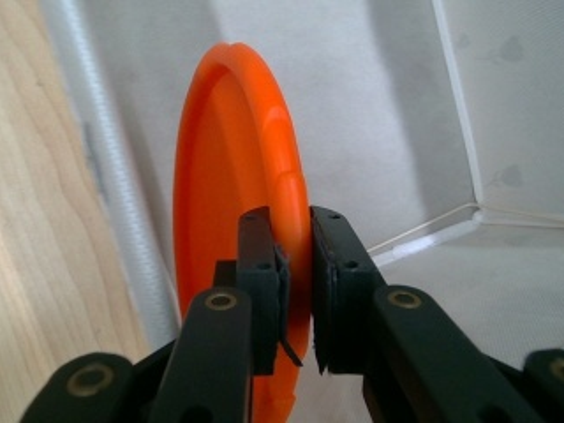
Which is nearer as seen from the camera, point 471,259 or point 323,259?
point 323,259

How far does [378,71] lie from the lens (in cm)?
30.7

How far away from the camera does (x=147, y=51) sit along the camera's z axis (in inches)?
9.98

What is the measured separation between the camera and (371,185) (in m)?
0.31

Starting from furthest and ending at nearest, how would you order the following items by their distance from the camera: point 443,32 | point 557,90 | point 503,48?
point 443,32, point 503,48, point 557,90

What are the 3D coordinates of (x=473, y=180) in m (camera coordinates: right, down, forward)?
(0.162, -0.026, 0.337)

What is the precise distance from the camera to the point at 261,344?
77 millimetres

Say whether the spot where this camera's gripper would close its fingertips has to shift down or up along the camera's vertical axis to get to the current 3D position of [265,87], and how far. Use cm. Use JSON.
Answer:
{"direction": "up", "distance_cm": 4.3}

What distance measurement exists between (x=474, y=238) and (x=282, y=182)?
26.8 centimetres

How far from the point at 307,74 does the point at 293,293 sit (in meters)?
0.23

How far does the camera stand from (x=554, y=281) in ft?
0.74

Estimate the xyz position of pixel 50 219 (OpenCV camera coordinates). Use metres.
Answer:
(-0.150, 0.005, 0.238)

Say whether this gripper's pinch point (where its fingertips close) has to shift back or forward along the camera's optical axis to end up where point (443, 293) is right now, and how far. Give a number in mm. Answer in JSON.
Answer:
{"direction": "forward", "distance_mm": 137}

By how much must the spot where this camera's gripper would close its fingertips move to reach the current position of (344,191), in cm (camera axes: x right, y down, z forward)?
(4.7, -2.2, 19.1)

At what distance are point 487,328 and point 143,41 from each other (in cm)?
26.9

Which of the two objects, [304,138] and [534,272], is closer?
[534,272]

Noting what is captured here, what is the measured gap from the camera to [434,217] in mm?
328

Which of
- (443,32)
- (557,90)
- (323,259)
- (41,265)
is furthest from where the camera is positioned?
(443,32)

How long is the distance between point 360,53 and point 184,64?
136mm

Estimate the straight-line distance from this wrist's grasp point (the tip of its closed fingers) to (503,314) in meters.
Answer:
0.16

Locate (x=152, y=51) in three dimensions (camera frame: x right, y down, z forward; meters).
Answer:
(-0.088, -0.109, 0.255)

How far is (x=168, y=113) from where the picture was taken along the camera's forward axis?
10.26 inches

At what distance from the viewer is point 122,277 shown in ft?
0.83

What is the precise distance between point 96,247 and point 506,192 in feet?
1.03

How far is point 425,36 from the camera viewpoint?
12.50 inches

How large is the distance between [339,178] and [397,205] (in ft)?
0.18

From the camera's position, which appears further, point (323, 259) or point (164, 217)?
point (164, 217)
